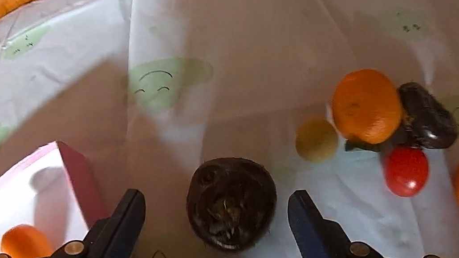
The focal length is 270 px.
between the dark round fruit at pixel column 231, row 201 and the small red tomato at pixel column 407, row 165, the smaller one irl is the small red tomato.
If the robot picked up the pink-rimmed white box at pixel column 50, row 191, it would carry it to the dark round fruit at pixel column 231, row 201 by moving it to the right in the frame.
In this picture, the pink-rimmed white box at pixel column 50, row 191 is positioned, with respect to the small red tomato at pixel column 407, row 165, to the left.
